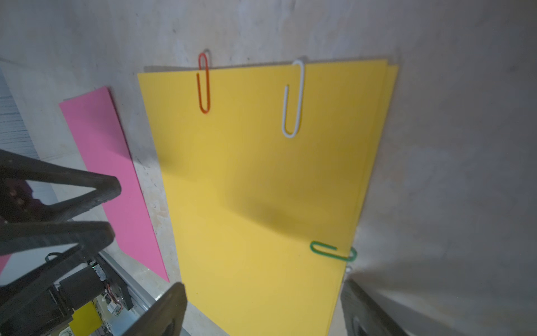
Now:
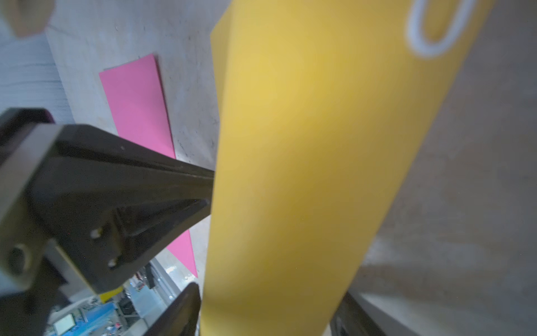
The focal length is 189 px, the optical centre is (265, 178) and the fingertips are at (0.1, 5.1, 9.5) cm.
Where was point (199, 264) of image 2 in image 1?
[169, 267]
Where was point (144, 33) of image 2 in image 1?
[97, 69]
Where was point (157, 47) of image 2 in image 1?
[109, 80]
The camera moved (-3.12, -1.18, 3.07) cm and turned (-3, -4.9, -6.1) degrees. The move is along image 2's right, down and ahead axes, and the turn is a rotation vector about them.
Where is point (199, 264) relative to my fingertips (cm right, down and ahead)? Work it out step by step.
In image 1: (169, 267)
Lens distortion: small
Without the rotation = (169, 267) rotated by (3, 4.9, 6.1) degrees = (183, 243)
Parallax in y = 243 - 264 = -21 px
Pixels from centre = 243 - 178 = 65 px
Depth = (focal length × move down - pixels from centre × move ahead) / parallax = (189 × (-1.18) - 65 × 3.07) / (-21) = (-223.02 - 199.55) / (-21) = -422.57 / (-21) = 20.1 cm
Right of the camera ≈ -7.0 cm
Down from the camera ≈ 8.5 cm
Offset = (right, down, depth) - fingertips = (-7.0, 8.5, 20.1) - (0.1, 5.1, 9.5) = (-7.1, 3.4, 10.6) cm
Between the fingers? no
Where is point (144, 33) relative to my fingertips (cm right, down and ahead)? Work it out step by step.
In image 1: (97, 69)
Lens distortion: small
Without the rotation = (97, 69) rotated by (3, 4.9, 6.1) degrees = (131, 47)
Parallax in y = 47 - 33 = 14 px
Pixels from centre = 47 - 178 = -131 px
Depth = (focal length × move down - pixels from centre × move ahead) / parallax = (189 × (-1.18) - (-131) × 3.07) / 14 = (-223.02 - (-402.17)) / 14 = 179.15 / 14 = 12.8 cm
Right of the camera ≈ -8.2 cm
Down from the camera ≈ -9.2 cm
Offset = (right, down, depth) - fingertips = (-8.2, -9.2, 12.8) - (0.1, 5.1, 9.5) = (-8.3, -14.3, 3.3) cm
Between the fingers? no
